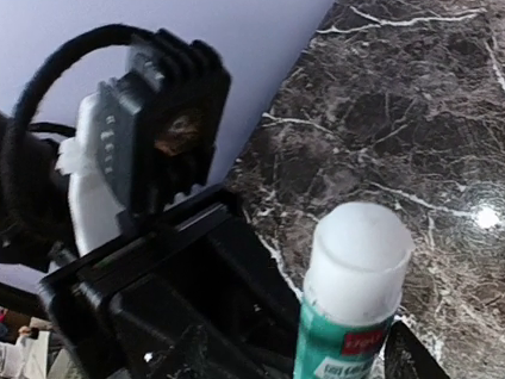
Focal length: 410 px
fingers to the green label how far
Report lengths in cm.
1.1 centimetres.
